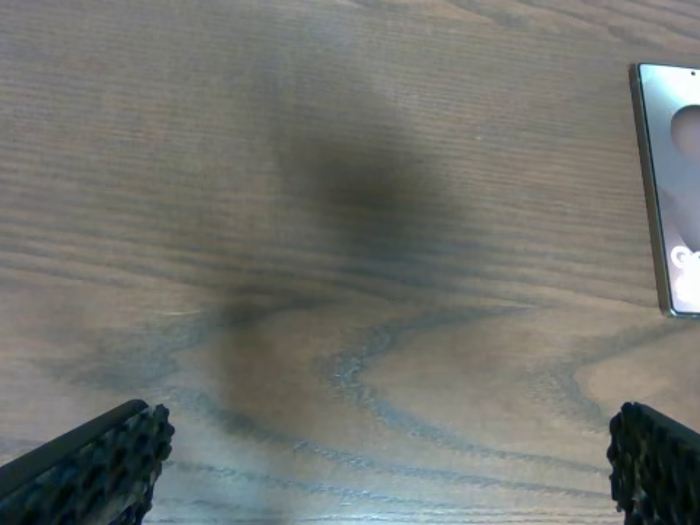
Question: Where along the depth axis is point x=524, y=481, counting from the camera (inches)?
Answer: 9 in

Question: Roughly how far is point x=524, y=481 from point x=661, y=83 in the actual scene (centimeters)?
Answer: 25 cm

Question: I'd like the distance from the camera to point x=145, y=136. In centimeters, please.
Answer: 25 cm

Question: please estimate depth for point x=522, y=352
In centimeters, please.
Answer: 24 cm

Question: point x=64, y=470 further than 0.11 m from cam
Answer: no

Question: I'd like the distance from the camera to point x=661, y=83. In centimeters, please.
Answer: 28 cm

